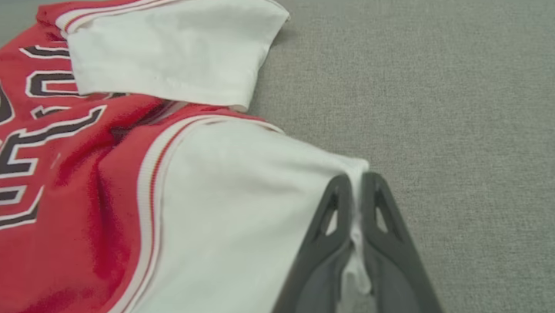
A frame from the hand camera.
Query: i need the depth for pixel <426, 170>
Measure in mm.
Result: Around 206 mm.
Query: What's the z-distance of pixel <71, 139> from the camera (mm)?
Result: Around 211 mm.
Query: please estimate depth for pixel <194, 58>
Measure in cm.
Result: Around 26.0 cm.
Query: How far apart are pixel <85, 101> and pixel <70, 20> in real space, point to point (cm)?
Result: Around 6.2 cm.
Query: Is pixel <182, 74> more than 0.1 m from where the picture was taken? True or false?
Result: True.
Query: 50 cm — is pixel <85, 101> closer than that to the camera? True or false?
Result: True.
